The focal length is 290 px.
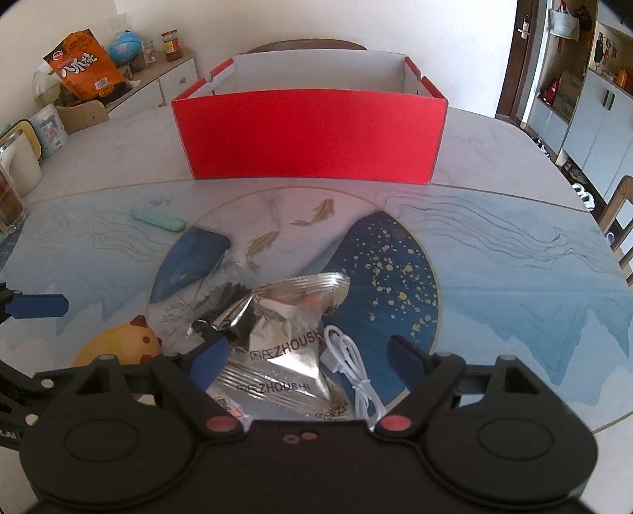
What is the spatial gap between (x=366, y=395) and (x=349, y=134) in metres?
0.232

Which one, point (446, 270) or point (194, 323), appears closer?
point (194, 323)

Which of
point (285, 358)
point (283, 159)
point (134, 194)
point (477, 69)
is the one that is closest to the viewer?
point (285, 358)

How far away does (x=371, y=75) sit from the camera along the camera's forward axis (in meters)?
0.376

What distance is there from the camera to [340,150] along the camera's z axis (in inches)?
11.09

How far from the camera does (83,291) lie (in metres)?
0.235

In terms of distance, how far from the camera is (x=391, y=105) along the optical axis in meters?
0.232

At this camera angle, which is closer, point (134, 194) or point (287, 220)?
point (287, 220)

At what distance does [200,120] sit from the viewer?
26.0cm

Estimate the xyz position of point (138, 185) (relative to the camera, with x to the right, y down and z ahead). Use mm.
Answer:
(-233, -114, 337)

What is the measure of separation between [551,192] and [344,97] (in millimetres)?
332

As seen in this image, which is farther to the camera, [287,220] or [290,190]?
[290,190]

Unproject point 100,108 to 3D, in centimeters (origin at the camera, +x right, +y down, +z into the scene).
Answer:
(-54.0, -41.5, 52.5)

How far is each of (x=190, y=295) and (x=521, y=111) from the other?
3.289 meters

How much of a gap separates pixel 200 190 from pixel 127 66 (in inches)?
36.05

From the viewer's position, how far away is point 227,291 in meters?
0.180

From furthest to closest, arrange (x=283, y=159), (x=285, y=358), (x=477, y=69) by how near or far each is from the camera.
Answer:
(x=477, y=69) > (x=283, y=159) > (x=285, y=358)

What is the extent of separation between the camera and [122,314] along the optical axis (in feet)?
0.720

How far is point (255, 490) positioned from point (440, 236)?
0.267 meters

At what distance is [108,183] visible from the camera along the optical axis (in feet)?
1.158

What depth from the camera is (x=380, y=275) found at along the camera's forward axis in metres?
0.235

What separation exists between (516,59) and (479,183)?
9.571ft

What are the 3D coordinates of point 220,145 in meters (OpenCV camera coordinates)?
(-0.097, -0.134, 0.287)
